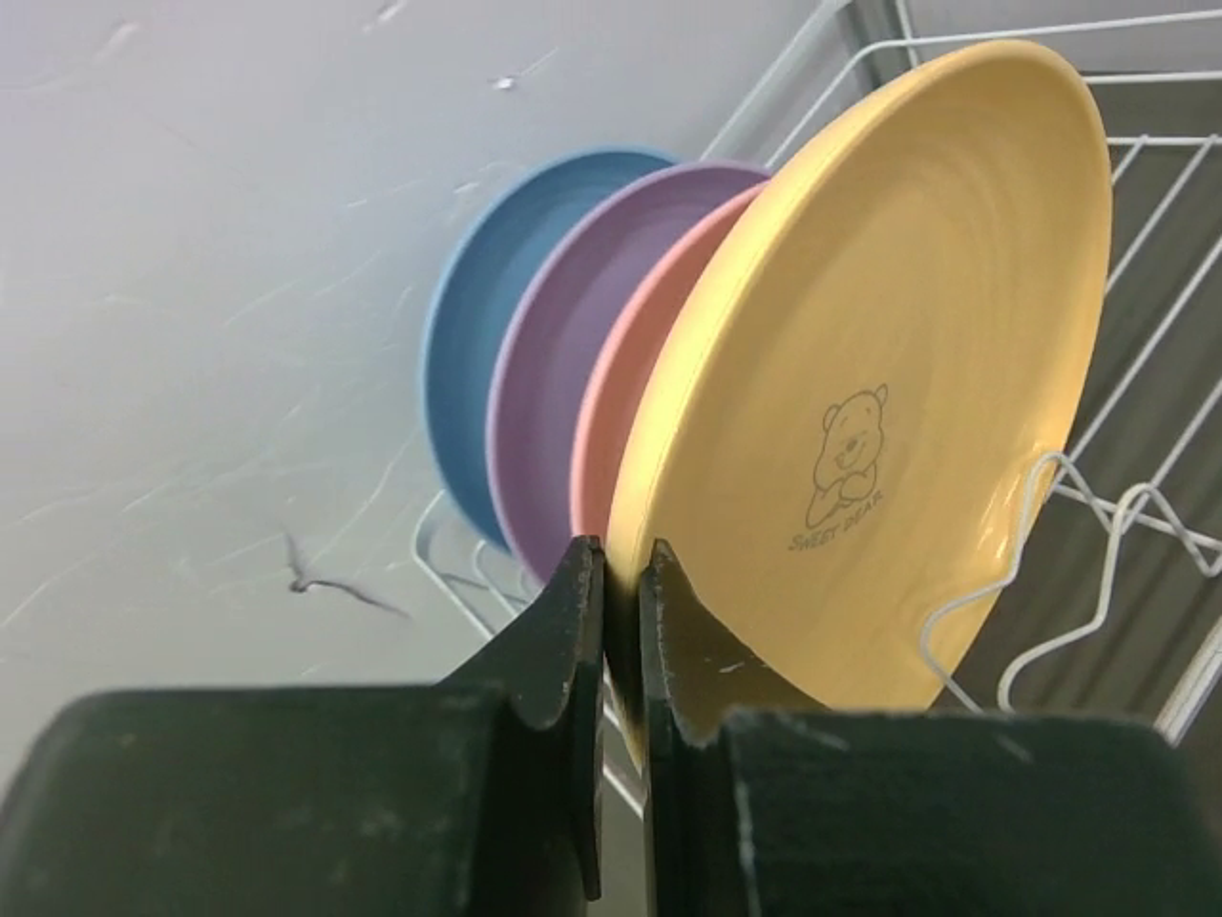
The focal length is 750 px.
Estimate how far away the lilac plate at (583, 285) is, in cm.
27.2
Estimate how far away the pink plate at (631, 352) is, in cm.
22.3
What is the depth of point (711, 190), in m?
0.287
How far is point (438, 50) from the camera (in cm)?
32.2
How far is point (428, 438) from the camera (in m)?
0.308
